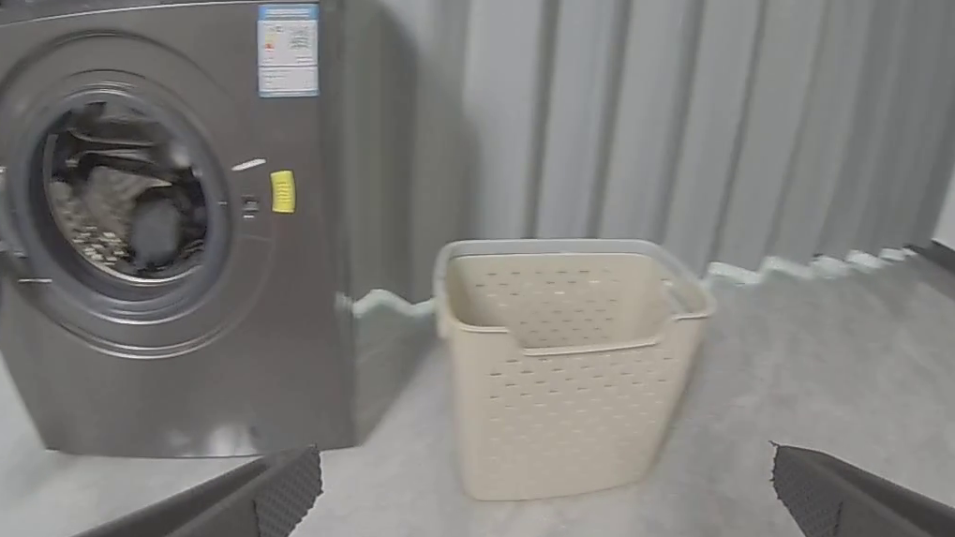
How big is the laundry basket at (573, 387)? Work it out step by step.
Real size ≈ 42.3 cm
Endpoints: (571, 241), (576, 493)
Size in the image = √((576 − 571)² + (493 − 241)²) = 252 px
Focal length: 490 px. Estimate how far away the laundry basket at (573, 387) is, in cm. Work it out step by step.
Distance from the camera = focal length × real size ÷ size in the image = 490 × 42.3 ÷ 252 = 82.2 cm
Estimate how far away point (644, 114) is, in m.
1.229
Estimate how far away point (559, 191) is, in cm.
125.7
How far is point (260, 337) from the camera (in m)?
0.641
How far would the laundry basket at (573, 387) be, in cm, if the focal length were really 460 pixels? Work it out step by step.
Distance from the camera = focal length × real size ÷ size in the image = 460 × 42.3 ÷ 252 = 77.2 cm
